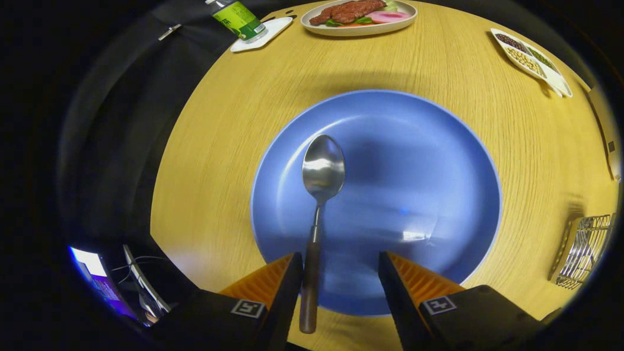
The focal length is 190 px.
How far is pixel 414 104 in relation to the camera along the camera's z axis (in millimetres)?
138

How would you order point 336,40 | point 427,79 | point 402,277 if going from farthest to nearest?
point 336,40 → point 427,79 → point 402,277

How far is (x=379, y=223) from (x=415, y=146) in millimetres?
80

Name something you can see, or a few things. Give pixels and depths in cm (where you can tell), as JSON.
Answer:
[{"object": "wire cutlery holder", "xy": [586, 250]}, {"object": "blue plate", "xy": [431, 156], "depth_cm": 13.8}]

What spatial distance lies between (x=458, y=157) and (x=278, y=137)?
6.21 inches

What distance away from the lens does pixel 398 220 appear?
140 millimetres

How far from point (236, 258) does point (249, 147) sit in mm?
157

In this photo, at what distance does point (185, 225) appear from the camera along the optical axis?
10.43 inches

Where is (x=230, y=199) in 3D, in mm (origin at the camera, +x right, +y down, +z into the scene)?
(-103, 33, 227)

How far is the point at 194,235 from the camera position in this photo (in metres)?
0.25

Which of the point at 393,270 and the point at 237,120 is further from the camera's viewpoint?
the point at 237,120

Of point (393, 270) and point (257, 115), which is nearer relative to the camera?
point (393, 270)

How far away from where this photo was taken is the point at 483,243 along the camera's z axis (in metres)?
0.09

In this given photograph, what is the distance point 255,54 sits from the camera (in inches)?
12.06

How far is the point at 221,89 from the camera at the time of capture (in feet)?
1.01

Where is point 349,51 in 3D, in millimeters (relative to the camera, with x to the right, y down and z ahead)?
(43, -199, 214)

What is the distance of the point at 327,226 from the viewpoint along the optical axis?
0.16 metres

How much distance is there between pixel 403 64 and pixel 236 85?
10.47 inches
